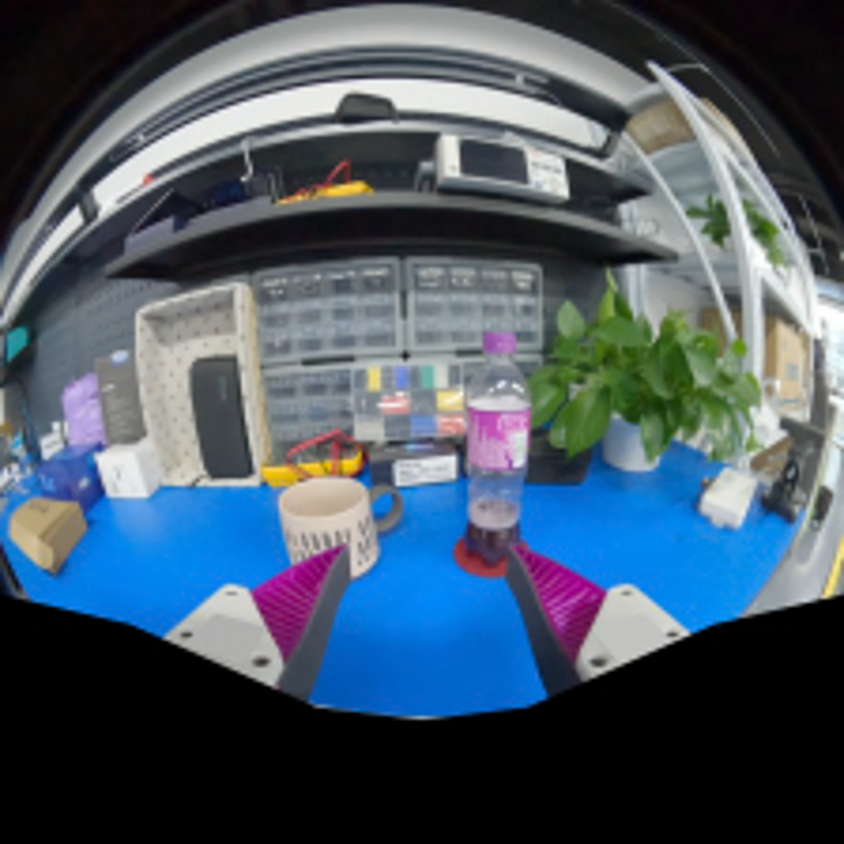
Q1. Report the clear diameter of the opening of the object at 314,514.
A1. roughly 8.8 cm

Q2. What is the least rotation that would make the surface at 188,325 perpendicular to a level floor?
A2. roughly 2 degrees

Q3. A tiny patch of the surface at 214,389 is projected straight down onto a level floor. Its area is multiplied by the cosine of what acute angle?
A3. roughly 88 degrees

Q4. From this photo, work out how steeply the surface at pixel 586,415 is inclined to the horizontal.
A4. roughly 61 degrees

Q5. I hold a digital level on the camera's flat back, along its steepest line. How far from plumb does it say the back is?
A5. roughly 16 degrees

